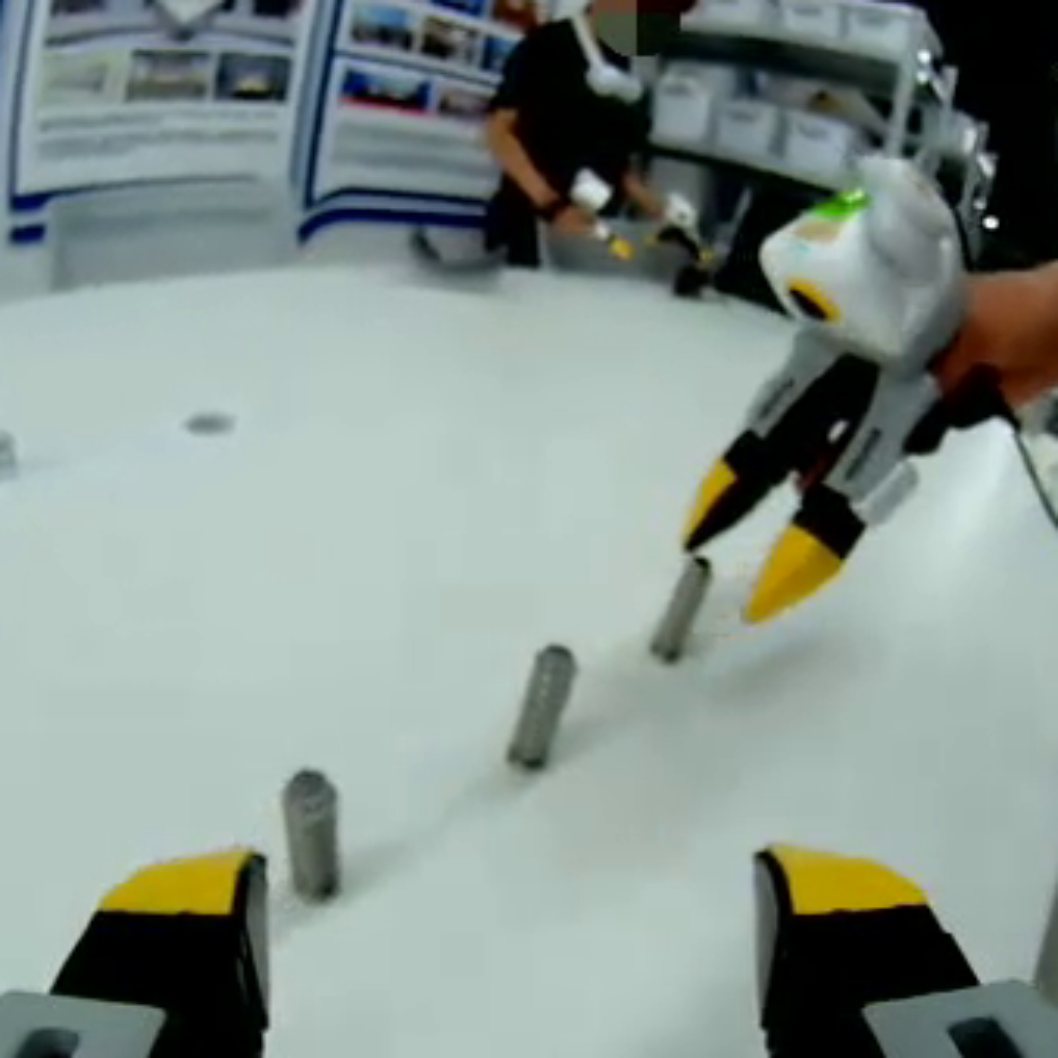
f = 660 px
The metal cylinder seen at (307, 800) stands 5.7 centimetres high.
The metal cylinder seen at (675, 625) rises 5.5 centimetres from the table.
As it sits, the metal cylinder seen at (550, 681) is 5.7 centimetres tall.
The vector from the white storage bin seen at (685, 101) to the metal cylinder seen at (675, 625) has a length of 277.7 centimetres.
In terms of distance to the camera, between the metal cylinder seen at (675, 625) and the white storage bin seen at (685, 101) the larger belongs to the white storage bin.
